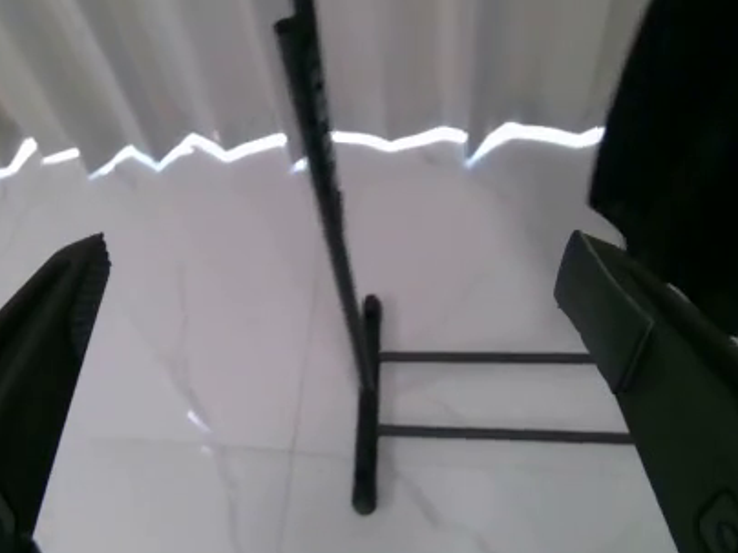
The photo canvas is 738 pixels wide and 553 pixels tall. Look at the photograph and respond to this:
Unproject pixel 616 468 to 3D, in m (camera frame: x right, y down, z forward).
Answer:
(0.397, 0.312, 1.025)

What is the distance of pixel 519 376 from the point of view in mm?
1122

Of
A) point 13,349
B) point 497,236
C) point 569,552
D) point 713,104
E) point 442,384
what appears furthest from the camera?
point 497,236

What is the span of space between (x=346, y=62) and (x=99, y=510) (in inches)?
39.45

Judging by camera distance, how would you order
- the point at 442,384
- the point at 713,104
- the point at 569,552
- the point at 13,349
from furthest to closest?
the point at 442,384
the point at 569,552
the point at 713,104
the point at 13,349

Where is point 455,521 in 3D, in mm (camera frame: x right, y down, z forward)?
(137, 393, 981)

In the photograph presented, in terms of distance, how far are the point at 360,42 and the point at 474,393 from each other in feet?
2.38

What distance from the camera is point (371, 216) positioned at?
4.421ft

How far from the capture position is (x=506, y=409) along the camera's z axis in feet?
3.58

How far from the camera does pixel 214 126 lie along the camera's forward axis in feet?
4.51

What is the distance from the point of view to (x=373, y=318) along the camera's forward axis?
118.1 cm

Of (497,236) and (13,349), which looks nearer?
(13,349)

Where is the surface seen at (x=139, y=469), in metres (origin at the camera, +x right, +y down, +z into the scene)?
(-0.413, 0.353, 1.035)

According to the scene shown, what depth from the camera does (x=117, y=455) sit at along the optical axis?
1.05 metres

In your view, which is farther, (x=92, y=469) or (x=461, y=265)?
(x=461, y=265)

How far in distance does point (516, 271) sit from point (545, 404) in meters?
0.28

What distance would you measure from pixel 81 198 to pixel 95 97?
254mm

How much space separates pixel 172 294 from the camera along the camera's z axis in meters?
1.25

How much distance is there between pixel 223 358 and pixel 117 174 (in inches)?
24.45

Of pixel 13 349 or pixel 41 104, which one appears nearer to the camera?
pixel 13 349

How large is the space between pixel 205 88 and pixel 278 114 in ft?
0.57

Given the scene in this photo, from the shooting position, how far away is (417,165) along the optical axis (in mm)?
1411

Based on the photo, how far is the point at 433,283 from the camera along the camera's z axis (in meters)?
1.25
